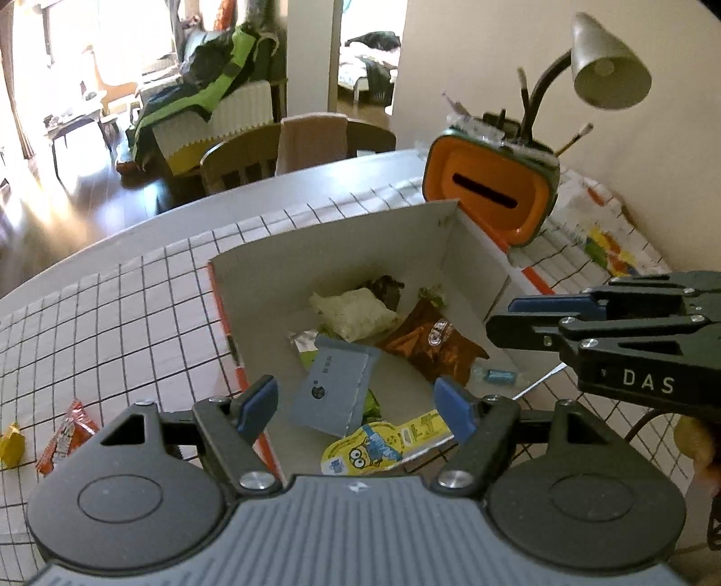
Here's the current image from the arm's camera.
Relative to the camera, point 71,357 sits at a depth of 11.8 inches.
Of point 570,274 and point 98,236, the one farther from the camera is point 98,236.
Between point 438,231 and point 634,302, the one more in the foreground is point 634,302.
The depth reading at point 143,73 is 109.1 inches.
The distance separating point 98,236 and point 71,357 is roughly 72.1 inches.
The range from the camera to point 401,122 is 43.3 inches.
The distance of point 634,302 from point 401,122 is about 45.7 inches.
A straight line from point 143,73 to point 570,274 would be 182.1 inches long.
